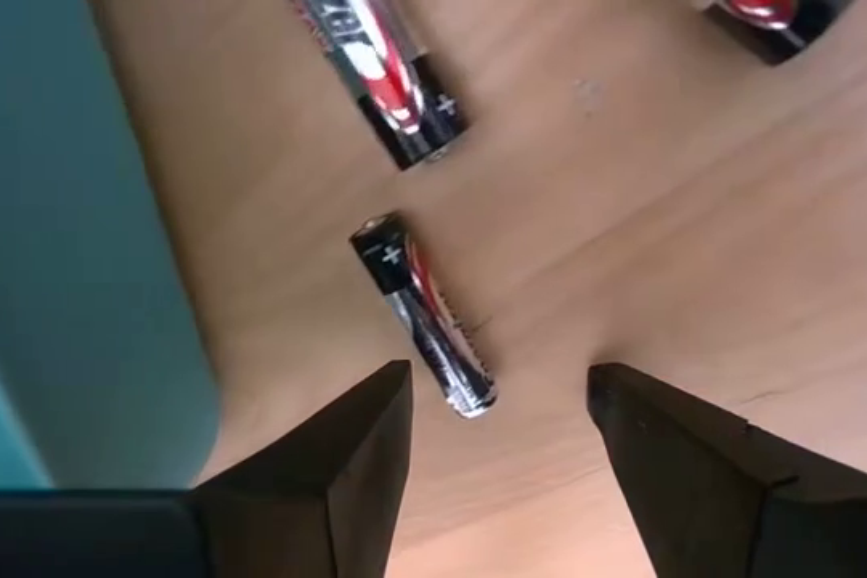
* **measured depth of the silvery battery at (373,50):** 2.9 inches.
* **fingertip line-up move for the silvery battery at (373,50):** Left 0.9 inches / up 2.5 inches.
* **tip-to-silvery-grey battery at (386,248) offset:** Left 0.9 inches / up 1.2 inches / back 0.2 inches.
